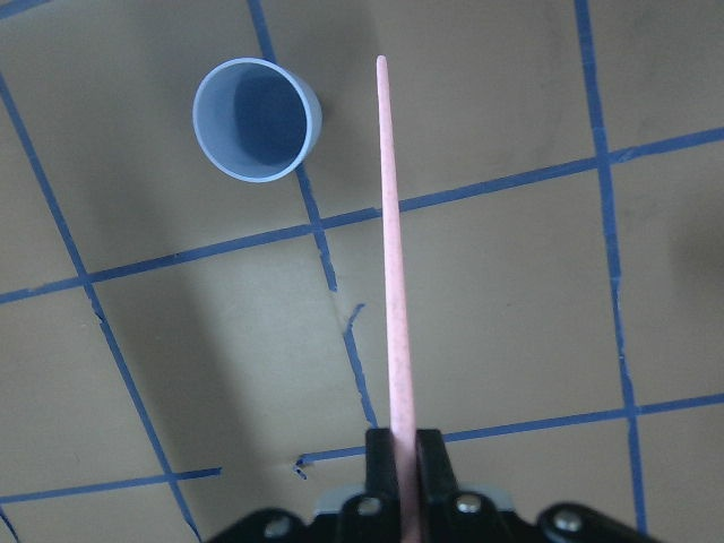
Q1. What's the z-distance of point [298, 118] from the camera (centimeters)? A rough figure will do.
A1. Roughly 44 cm from the viewpoint.

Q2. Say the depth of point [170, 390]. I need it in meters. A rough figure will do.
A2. 0.54 m from the camera.

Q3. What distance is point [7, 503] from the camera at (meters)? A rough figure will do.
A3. 0.62 m.

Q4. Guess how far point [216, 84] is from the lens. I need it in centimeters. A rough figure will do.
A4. Its depth is about 35 cm.

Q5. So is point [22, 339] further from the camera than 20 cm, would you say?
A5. Yes.

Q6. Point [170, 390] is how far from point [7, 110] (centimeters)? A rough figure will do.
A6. Approximately 30 cm.

